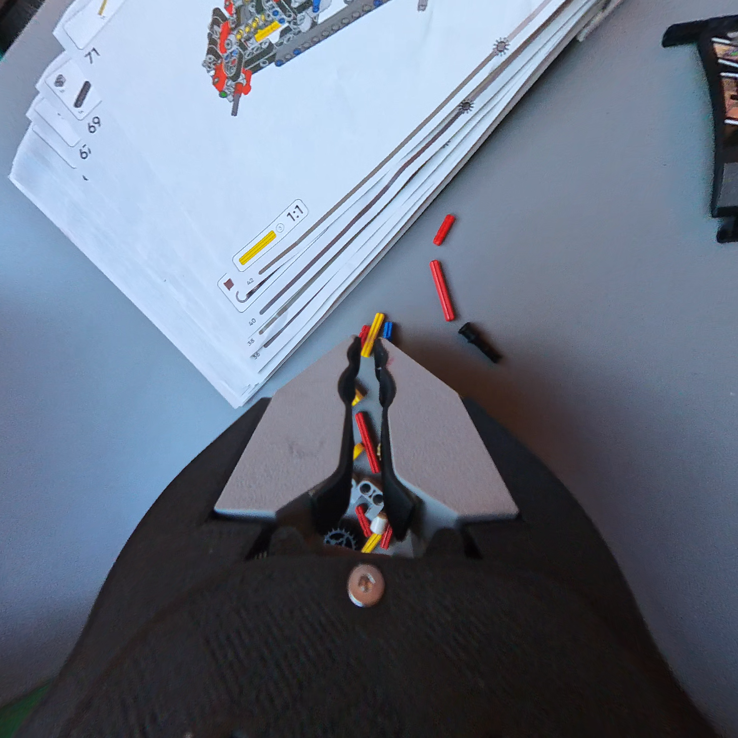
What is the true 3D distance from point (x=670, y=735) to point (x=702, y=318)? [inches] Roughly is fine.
About 7 in.
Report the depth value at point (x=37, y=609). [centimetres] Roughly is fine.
About 17 cm.
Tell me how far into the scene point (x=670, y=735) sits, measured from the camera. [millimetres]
About 38 mm.
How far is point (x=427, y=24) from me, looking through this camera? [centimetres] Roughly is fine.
About 13 cm.
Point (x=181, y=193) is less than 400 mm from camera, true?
Yes.
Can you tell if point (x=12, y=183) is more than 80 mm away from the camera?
Yes.
